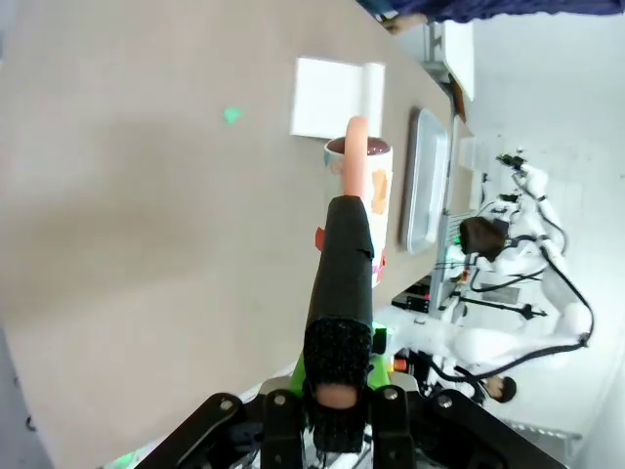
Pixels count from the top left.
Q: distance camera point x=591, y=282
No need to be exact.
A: around 2909 millimetres
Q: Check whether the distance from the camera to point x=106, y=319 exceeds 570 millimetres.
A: no
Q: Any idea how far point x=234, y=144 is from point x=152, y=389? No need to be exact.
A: around 266 millimetres
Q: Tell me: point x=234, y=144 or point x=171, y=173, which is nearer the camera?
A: point x=171, y=173
